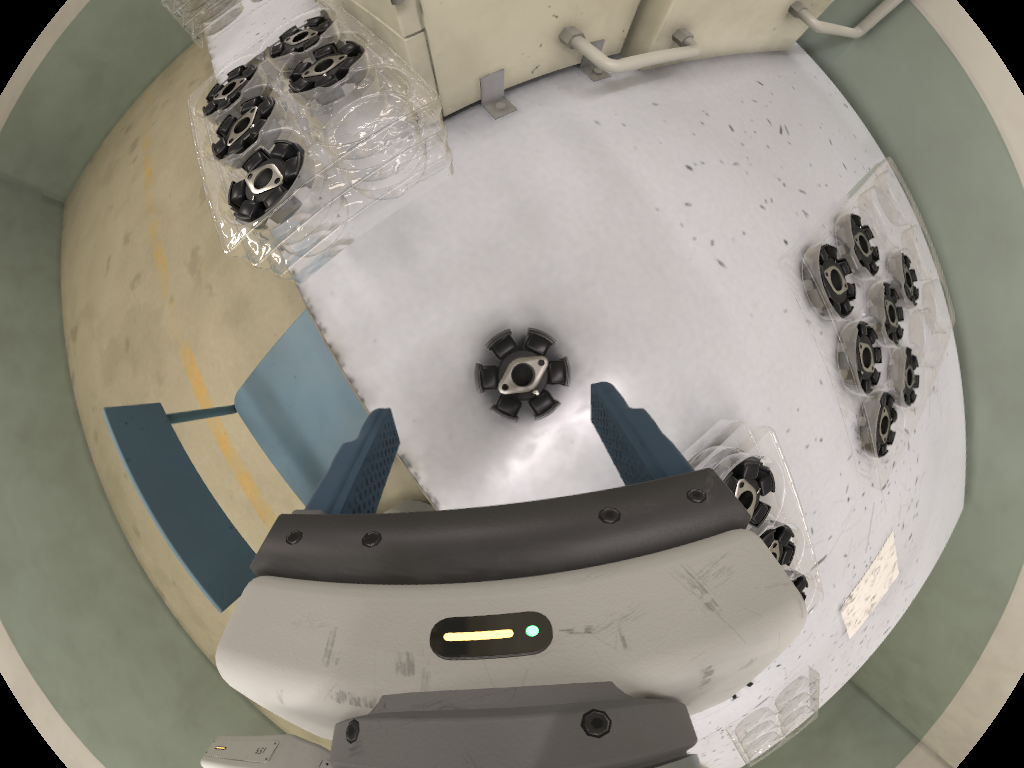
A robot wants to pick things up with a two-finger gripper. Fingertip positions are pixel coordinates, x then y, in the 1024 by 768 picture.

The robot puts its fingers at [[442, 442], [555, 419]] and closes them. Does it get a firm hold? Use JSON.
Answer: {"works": false, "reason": "slips"}

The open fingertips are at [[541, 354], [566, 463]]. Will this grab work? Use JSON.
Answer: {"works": false, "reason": "finger_hits_object"}

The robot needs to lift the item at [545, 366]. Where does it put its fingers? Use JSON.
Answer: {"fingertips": [[520, 316], [523, 432]]}

